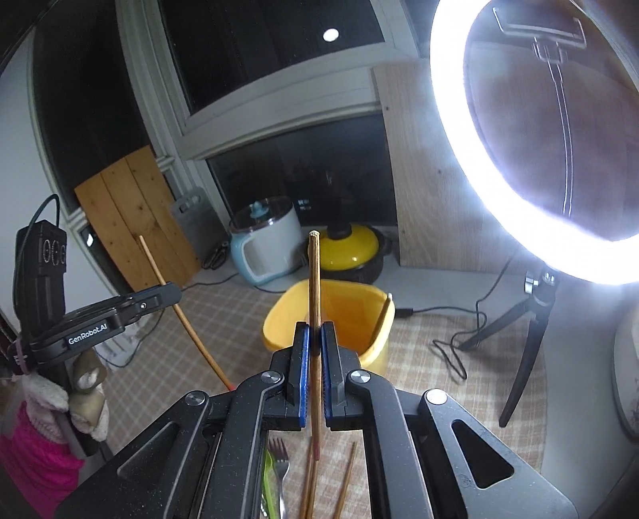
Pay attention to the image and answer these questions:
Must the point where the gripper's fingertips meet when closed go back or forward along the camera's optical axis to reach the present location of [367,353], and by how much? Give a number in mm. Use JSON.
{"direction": "forward", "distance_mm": 92}

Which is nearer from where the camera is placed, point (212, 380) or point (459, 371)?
point (459, 371)

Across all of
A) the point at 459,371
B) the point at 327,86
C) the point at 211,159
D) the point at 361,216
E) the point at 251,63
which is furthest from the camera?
the point at 211,159

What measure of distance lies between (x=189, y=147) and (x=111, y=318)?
0.690 m

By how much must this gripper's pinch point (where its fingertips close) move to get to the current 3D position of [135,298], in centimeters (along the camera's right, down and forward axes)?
(-14.6, -1.0, 2.9)

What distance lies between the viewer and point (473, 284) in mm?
413

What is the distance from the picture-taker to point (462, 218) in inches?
15.57

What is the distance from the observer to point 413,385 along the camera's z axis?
304 mm

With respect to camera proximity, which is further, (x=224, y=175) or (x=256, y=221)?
(x=224, y=175)

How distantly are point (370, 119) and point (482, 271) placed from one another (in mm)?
401

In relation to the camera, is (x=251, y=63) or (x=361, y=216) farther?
(x=361, y=216)

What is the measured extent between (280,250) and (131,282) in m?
0.446

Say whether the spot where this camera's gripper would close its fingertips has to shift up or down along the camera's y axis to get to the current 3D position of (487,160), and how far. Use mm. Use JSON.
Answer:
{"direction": "up", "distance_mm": 126}

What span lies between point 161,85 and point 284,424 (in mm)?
871

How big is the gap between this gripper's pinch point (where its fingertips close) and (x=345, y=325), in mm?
222

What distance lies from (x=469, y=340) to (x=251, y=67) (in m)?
0.704

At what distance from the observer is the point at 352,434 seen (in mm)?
273

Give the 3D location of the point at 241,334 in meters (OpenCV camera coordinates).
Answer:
(-0.153, 0.142, 0.479)

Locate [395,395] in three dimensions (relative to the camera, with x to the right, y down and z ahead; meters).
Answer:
(0.026, 0.042, 0.068)

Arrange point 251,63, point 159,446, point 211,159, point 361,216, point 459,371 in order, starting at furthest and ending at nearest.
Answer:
point 211,159, point 361,216, point 251,63, point 459,371, point 159,446

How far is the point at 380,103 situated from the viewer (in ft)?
1.154

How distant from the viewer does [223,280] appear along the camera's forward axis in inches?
25.87

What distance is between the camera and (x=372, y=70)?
33.2 centimetres

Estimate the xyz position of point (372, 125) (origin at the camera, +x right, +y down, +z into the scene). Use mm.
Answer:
(124, -304, 463)

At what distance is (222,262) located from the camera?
2.455 ft

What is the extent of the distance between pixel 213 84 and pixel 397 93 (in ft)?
1.600

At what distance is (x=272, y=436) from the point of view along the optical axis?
29.1 centimetres
